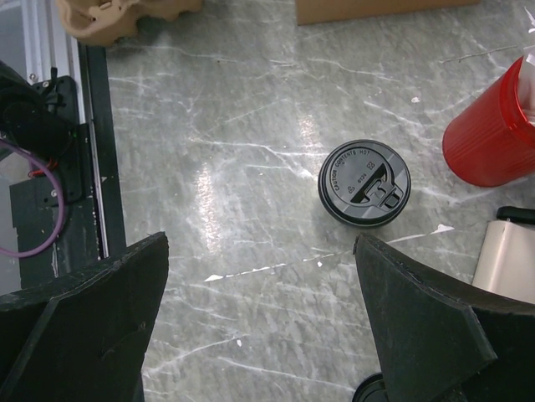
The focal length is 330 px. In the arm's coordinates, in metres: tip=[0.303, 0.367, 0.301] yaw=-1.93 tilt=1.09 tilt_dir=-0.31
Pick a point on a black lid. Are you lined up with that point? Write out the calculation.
Black lid: at (364, 177)
Spot straight below the gripper: (293, 258)
Offset right in the image ≈ 0.076 m
Offset up in the image ≈ 0.074 m
Image right, in the arm's axes = (cos(yaw), sin(yaw)) = (cos(-1.93), sin(-1.93)) = (-0.352, -0.936)
Image up, in the arm's axes = (-sin(yaw), cos(yaw)) = (0.936, -0.352)
Move = offset right · image right + offset up · image up = 0.076 · (-0.352, -0.936) + 0.074 · (0.936, -0.352) = (0.043, -0.097) m
Target = tip + move = (0.303, 0.367) + (0.043, -0.097) = (0.346, 0.270) m
Length of the move = √(0.043² + (-0.097)²) = 0.106 m
Lined up (within 0.02 m)? 0.106 ≥ 0.02, so no
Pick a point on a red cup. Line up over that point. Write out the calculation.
Red cup: at (489, 141)
Spot straight below the gripper: (293, 258)
Offset right in the image ≈ 0.207 m
Offset up in the image ≈ 0.115 m
Image right, in the arm's axes = (cos(yaw), sin(yaw)) = (cos(-1.93), sin(-1.93)) = (-0.352, -0.936)
Image up, in the arm's axes = (-sin(yaw), cos(yaw)) = (0.936, -0.352)
Move = offset right · image right + offset up · image up = 0.207 · (-0.352, -0.936) + 0.115 · (0.936, -0.352) = (0.035, -0.234) m
Target = tip + move = (0.303, 0.367) + (0.035, -0.234) = (0.338, 0.133) m
Length of the move = √(0.035² + (-0.234)²) = 0.237 m
Lined up before moving (within 0.02 m)? 0.237 ≥ 0.02, so no
